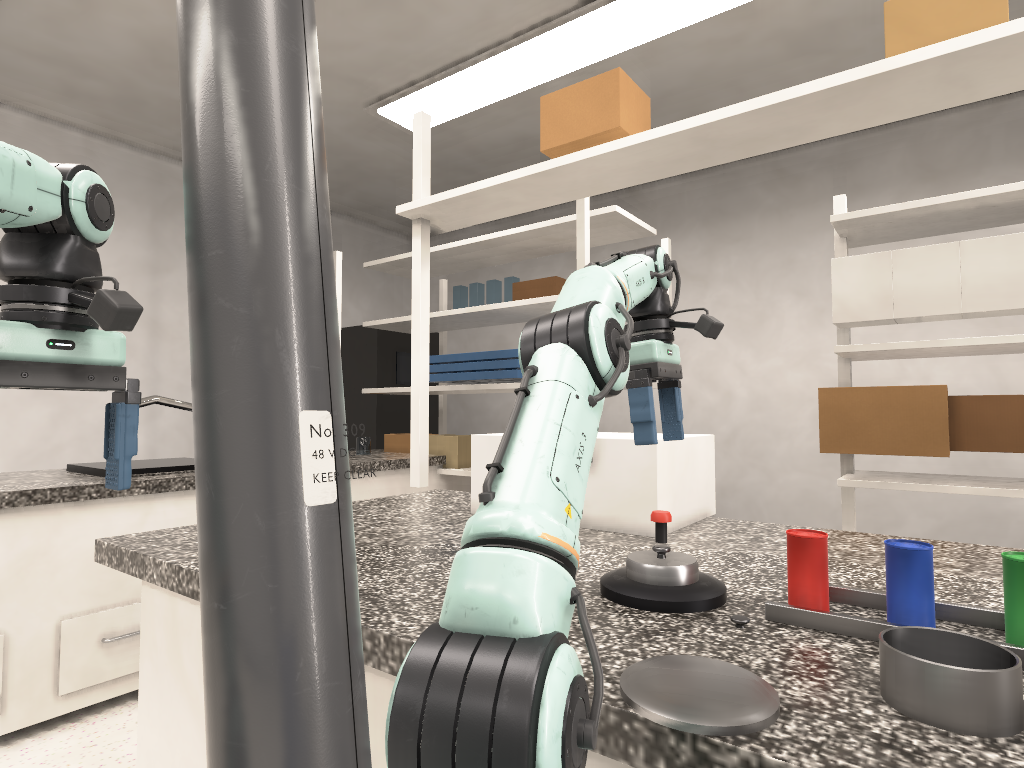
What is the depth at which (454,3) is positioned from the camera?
3.025 metres

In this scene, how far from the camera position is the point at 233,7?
214 millimetres

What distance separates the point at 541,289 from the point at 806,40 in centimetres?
202.8

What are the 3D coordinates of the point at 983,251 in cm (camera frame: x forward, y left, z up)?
(224.0, -177.4, 49.8)

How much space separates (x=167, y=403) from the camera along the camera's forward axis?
9.818 ft

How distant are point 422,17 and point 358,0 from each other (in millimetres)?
330

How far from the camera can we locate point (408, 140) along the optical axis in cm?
454.2

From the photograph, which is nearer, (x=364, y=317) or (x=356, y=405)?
(x=356, y=405)

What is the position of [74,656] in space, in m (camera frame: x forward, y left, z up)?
(2.296, 1.687, -1.051)

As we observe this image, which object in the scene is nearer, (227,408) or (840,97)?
(227,408)

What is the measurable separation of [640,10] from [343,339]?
339.6cm

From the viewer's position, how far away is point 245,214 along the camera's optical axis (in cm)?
20.4

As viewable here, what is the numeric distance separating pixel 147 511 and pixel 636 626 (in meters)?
2.462

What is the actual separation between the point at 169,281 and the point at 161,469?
2.688m

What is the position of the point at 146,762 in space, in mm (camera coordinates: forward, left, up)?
(1284, 788, -816)

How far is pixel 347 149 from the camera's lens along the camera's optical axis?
4.696 m

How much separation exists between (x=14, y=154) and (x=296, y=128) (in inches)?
13.06

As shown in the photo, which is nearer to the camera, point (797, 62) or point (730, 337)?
point (797, 62)

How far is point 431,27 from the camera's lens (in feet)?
10.543

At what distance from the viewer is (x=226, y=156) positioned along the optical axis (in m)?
0.206

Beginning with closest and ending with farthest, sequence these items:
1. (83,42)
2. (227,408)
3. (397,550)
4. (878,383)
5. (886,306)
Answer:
(227,408)
(397,550)
(886,306)
(83,42)
(878,383)

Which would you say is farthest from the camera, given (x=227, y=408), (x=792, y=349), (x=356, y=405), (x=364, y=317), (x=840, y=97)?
(x=364, y=317)

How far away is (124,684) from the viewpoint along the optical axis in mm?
2444
